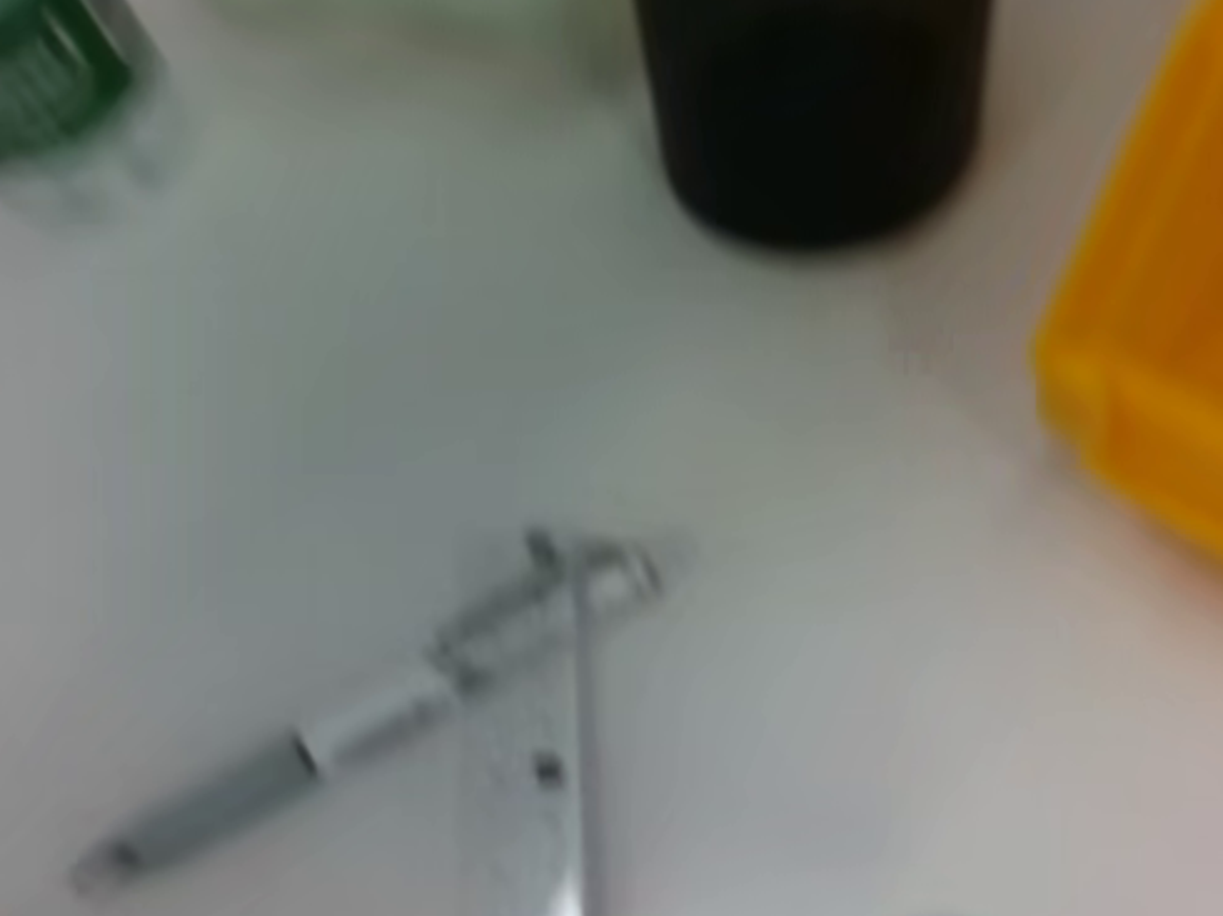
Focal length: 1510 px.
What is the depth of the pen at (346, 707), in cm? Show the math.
Physical size ≈ 13.6 cm
Edge pixels: (77, 861), (630, 546)
Apparent size = sqrt((630 - 77)^2 + (861 - 546)^2) = 636 px
Distance = focal length * physical size / apparent size = 1510 * 13.6 / 636 = 32.3 cm
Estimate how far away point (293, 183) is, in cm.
40.5
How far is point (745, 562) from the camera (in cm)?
33.2
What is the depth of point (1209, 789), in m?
0.29
